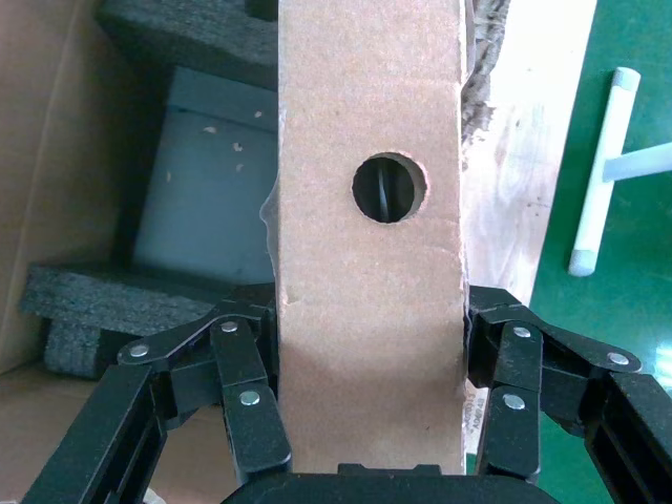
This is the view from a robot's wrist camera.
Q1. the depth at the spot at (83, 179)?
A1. 41.5 cm

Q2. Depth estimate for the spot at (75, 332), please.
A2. 35.8 cm

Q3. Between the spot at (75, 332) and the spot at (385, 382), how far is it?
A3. 32.2 cm

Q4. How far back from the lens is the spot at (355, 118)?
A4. 12.1 cm

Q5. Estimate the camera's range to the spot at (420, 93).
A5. 12.1 cm

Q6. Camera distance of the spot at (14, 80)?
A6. 31.0 cm

